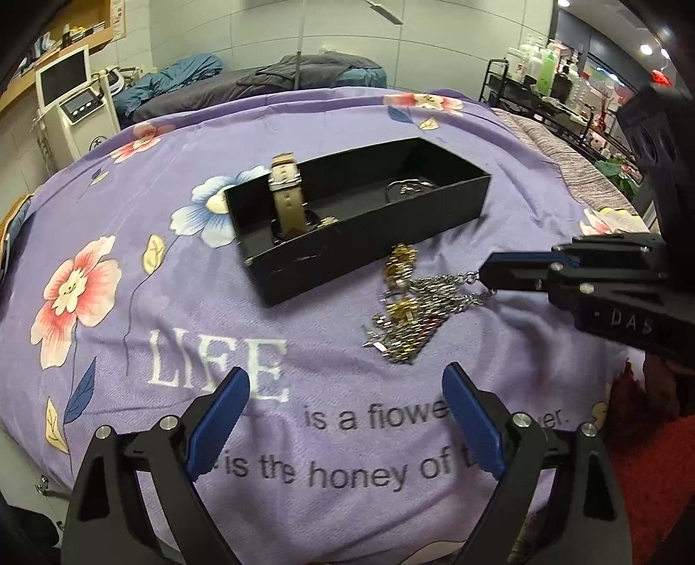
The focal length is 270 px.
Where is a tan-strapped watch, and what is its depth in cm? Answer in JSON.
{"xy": [286, 179], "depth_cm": 15.8}
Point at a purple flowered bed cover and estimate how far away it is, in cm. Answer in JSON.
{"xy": [131, 304], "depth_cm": 15.2}
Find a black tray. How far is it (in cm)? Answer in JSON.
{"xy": [346, 185], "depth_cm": 22.9}
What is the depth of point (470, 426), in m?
0.082
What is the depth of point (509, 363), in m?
0.131
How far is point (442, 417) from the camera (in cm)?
11.9
